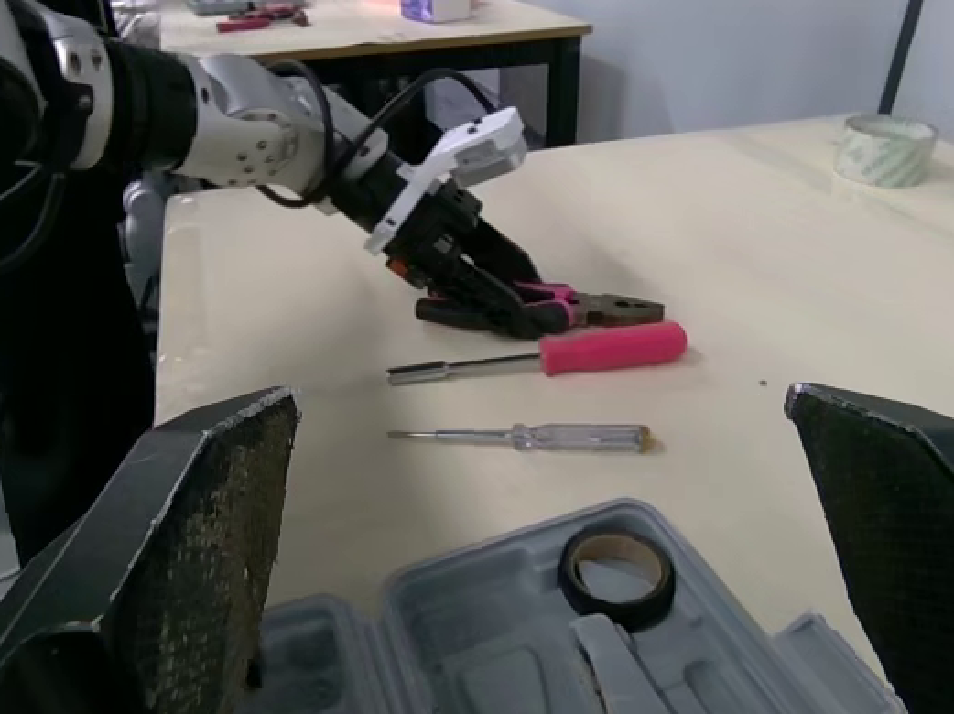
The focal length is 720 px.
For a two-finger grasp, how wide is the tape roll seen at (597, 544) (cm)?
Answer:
Approximately 4.5 centimeters
